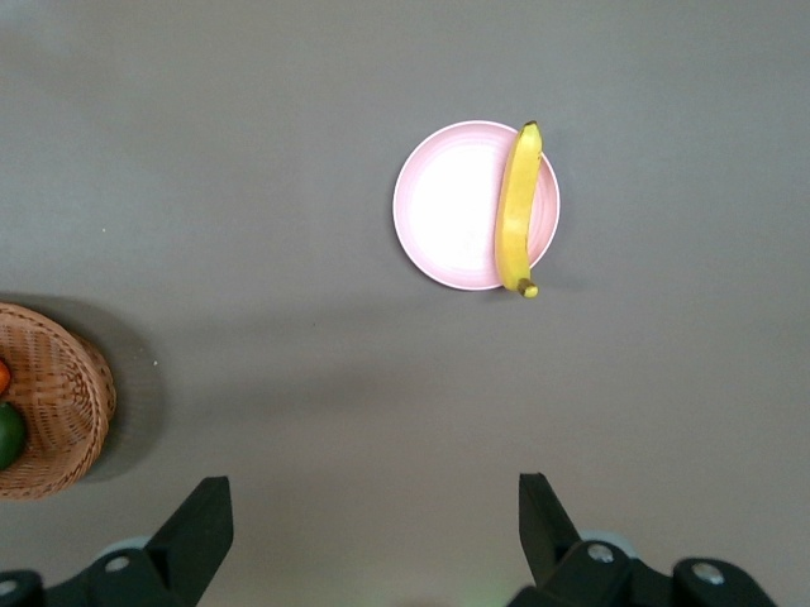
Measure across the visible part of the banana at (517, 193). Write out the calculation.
Real size ~ 17.6 cm
Opposite edges: (516, 291), (519, 131)
Apparent size = sqrt((519 - 516)**2 + (291 - 131)**2) = 160 px
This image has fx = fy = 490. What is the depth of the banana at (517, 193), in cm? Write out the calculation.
Depth = focal length * real size / apparent size = 490 * 17.6 / 160 = 53.9 cm
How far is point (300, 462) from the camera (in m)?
0.650
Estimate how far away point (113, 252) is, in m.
0.613
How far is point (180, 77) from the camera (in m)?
0.581
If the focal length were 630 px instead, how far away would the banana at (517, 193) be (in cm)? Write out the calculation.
Depth = focal length * real size / apparent size = 630 * 17.6 / 160 = 69.3 cm
